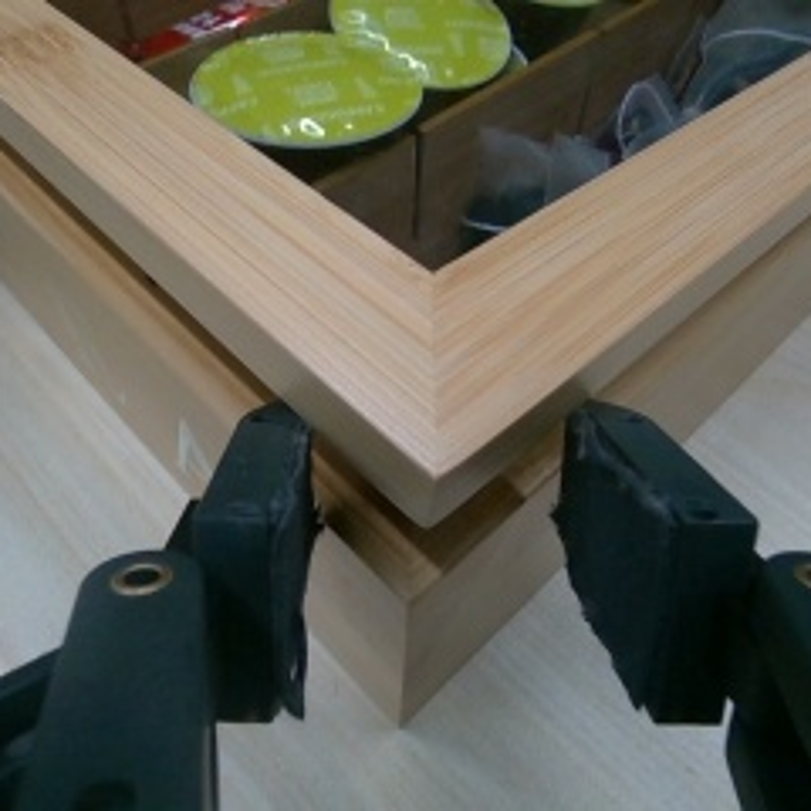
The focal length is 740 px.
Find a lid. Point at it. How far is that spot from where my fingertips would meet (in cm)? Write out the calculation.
Where the fingertips would meet: at (431, 447), depth: about 11.2 cm
Lid: at (302, 92), depth: about 16.5 cm
Forward = object depth - fingertip depth = 16.5 - 11.2 = 5.3 cm
Right of the fingertips: about -2.5 cm
Down from the fingertips: about -7.7 cm
Distance = sqrt(forward^2 + right^2 + down^2) = sqrt(5.3^2 + (-2.5)^2 + (-7.7)^2) = 9.7 cm
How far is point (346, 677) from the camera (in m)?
0.168
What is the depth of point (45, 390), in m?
0.220
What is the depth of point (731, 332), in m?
0.159
